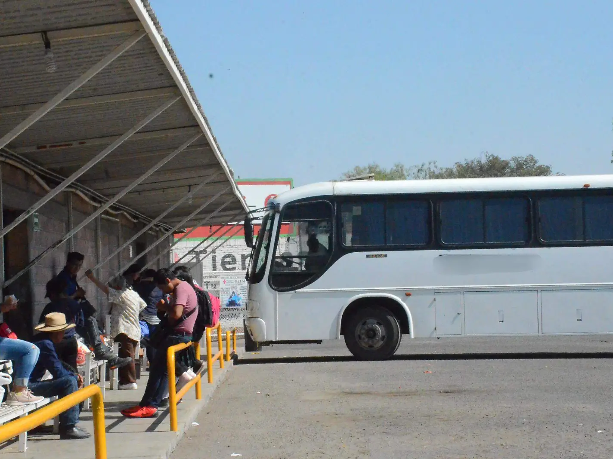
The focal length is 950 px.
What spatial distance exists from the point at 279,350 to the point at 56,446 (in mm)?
13891

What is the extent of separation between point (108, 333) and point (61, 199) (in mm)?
2865

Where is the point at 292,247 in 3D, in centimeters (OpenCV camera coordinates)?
(-25, 32, 1689)

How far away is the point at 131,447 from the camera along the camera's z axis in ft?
25.4

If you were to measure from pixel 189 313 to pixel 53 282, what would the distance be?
165 cm

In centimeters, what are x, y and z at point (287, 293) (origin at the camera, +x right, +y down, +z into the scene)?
(-33, 113, 1673)

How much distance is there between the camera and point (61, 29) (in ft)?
21.3

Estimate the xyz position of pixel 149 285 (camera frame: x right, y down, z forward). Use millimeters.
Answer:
(-2420, 864, 14598)

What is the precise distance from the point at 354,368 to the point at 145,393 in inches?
249

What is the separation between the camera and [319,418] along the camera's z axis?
969 cm

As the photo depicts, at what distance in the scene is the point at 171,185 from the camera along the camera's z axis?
53.6 feet

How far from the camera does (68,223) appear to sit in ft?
49.3

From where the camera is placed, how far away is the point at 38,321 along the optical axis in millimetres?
13079

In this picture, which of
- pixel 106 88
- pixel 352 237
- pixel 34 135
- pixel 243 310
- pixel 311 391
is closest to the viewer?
pixel 106 88

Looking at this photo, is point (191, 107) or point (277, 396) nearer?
point (191, 107)

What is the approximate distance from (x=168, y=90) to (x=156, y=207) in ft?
40.6

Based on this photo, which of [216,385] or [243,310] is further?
[243,310]

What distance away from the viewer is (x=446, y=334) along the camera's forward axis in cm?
1676

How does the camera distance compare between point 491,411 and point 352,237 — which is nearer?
point 491,411

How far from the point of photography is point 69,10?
6.06 meters

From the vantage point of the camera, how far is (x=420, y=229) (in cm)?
1681

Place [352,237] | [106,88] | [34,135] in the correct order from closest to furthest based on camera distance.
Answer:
[106,88], [34,135], [352,237]

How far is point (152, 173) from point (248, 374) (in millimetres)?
3782
